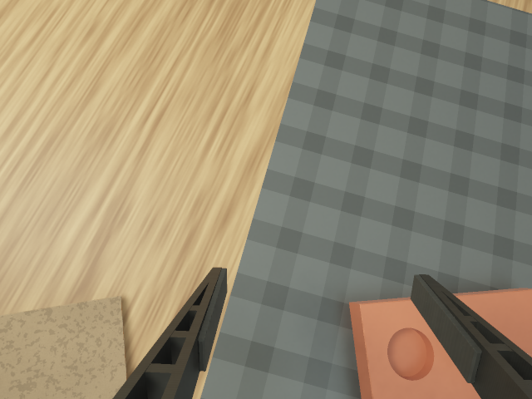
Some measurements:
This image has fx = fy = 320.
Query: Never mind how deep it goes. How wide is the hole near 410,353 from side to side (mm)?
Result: 27mm
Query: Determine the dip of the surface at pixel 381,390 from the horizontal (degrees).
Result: 0°
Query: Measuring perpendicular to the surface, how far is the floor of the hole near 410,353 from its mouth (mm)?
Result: 7mm
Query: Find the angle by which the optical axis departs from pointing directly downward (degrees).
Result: 15°
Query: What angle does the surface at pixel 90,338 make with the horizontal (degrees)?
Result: 39°
